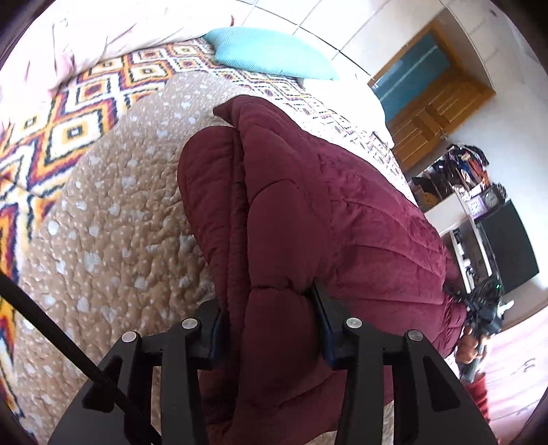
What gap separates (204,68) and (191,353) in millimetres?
597

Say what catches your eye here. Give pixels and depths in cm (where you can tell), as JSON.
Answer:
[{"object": "teal pillow", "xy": [271, 55], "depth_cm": 45.7}, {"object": "maroon padded jacket", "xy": [291, 205]}, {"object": "bed", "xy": [103, 212], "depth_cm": 15.1}]

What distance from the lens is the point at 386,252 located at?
187 millimetres

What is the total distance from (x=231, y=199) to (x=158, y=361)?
0.101 m

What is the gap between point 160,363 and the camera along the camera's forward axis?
0.062 meters

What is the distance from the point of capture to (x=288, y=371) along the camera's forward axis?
0.086 meters

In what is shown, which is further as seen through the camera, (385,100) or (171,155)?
(385,100)

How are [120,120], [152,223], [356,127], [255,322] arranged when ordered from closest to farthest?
[255,322], [152,223], [120,120], [356,127]

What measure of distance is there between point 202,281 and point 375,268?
0.155 metres

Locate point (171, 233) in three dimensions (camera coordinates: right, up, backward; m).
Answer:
(-0.095, -0.004, -0.183)

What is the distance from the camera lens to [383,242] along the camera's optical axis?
191mm

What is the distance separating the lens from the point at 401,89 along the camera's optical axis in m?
2.135

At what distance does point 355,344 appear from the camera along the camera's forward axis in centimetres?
6.7

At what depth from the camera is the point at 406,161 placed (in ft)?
7.294

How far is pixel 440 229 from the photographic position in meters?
1.388

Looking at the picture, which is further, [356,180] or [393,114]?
[393,114]

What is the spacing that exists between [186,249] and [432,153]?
2.758 metres

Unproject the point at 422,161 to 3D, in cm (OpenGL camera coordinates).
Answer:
(181.5, 82.2, -198.3)
